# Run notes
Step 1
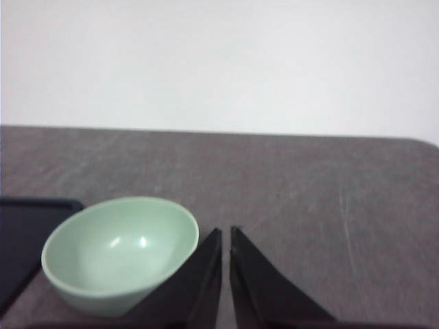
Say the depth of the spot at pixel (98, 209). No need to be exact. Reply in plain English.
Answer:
0.34 m from the camera.
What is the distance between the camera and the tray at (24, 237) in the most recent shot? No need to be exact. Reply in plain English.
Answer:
The depth is 0.36 m.
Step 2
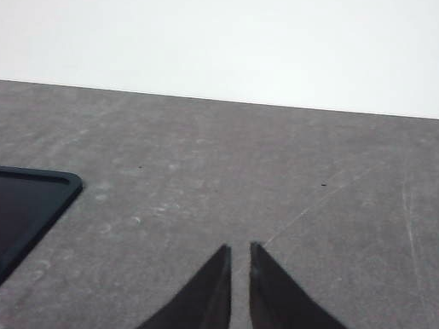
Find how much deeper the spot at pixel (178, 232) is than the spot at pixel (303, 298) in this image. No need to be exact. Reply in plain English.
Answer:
That's about 0.28 m.
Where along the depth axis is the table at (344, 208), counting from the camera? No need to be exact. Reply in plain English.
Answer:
Looks like 0.41 m.
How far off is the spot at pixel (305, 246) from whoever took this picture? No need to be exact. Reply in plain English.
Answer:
It's about 0.35 m away.
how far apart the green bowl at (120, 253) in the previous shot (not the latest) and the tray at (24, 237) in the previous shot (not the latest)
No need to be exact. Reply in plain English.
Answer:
roughly 0.12 m
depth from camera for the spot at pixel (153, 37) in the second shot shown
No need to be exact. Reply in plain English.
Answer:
Around 0.69 m.
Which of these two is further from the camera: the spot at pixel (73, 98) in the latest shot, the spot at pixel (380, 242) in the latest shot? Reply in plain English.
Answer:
The spot at pixel (73, 98) in the latest shot, by depth.
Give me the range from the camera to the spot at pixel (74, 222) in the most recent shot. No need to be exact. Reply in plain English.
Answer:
The depth is 0.37 m.
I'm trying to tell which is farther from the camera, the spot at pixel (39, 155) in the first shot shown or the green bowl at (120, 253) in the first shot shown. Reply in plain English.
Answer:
It would be the spot at pixel (39, 155) in the first shot shown.
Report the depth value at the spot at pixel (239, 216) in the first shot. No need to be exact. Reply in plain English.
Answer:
It's about 0.42 m away.
